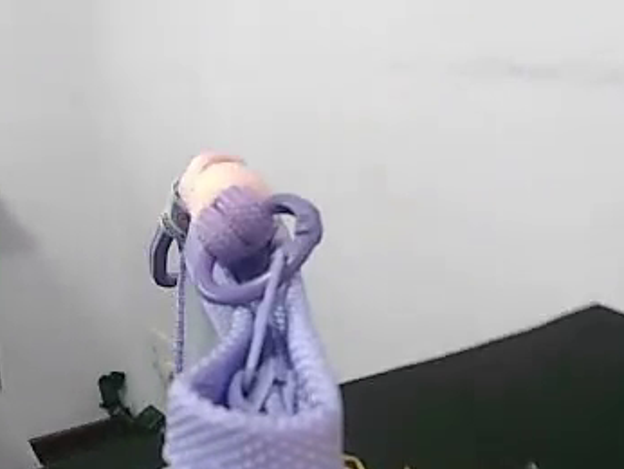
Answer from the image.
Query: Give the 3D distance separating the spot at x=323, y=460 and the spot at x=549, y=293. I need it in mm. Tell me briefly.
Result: Somewhere around 791mm.
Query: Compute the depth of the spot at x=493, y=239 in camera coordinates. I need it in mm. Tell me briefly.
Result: It's 894mm away.
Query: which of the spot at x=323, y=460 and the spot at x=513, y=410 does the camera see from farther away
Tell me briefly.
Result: The spot at x=513, y=410 is the more distant one.
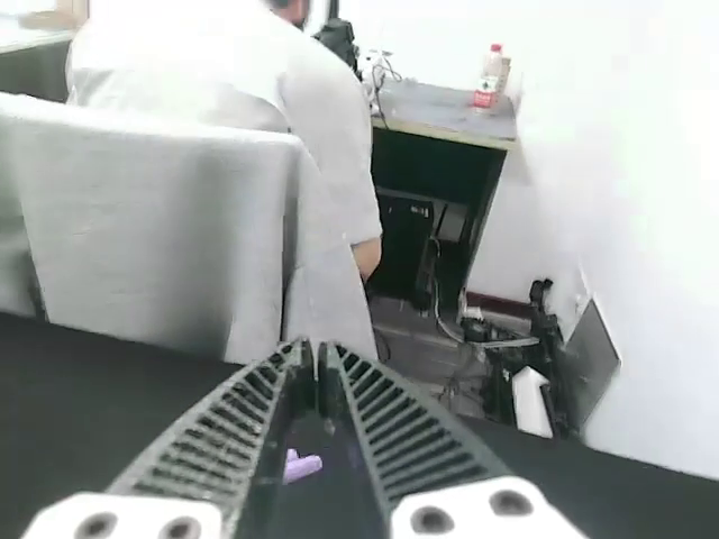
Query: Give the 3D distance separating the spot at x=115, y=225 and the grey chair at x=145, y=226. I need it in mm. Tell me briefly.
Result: Somewhere around 31mm.
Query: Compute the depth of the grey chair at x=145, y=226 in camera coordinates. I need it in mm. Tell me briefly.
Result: It's 547mm away.
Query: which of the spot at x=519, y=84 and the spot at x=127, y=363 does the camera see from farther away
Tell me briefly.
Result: The spot at x=519, y=84 is the more distant one.
